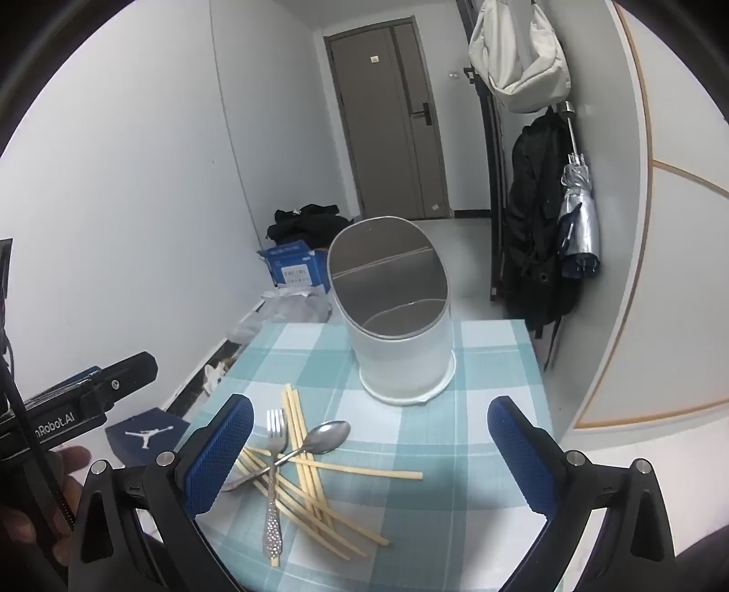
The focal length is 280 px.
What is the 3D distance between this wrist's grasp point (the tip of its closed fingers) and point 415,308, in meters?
0.144

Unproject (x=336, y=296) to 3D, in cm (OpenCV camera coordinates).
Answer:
(-3.4, -1.8, 26.0)

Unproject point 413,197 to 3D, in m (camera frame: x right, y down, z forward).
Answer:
(0.376, -1.098, 2.437)

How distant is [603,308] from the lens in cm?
37.8

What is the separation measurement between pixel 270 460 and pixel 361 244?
0.252m

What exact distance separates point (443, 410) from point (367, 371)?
0.095 metres

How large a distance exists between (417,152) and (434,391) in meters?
2.442

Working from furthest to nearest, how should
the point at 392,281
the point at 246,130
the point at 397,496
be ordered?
the point at 246,130
the point at 392,281
the point at 397,496

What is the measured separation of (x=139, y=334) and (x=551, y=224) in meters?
1.222

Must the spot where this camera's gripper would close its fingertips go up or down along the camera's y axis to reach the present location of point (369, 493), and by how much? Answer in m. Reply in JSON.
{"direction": "down", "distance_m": 0.128}

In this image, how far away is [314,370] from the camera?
1.234 feet

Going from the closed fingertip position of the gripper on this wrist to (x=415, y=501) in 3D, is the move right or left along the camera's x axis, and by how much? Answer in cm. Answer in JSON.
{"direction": "right", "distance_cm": 3.6}

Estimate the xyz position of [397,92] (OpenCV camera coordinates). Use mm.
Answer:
(213, -1943, 1869)

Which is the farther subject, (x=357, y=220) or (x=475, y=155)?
(x=357, y=220)

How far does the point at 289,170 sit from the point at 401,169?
3.716 ft

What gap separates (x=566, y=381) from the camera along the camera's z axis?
1.786 ft

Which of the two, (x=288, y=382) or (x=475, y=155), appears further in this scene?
(x=475, y=155)

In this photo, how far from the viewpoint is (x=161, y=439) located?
1.869 ft

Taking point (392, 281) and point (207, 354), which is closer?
point (392, 281)

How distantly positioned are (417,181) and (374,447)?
8.228 ft

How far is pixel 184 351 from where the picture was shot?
0.933 m

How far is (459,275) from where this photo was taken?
144.3cm

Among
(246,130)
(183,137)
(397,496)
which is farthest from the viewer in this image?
(246,130)

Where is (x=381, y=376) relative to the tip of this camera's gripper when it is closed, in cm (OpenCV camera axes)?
(0.7, 2.6, 15.4)

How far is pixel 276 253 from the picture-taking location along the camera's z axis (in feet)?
4.445

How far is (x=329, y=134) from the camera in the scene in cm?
210.2

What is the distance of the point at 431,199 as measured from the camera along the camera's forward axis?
7.874 feet
